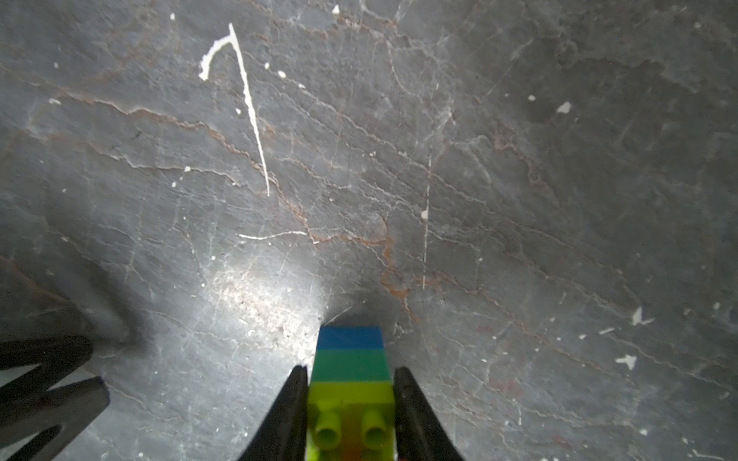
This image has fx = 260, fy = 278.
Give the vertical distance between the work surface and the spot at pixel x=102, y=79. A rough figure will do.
About 0 mm
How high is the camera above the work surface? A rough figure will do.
About 121 mm
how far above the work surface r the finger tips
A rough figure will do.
About 35 mm
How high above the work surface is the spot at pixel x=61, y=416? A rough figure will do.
About 29 mm
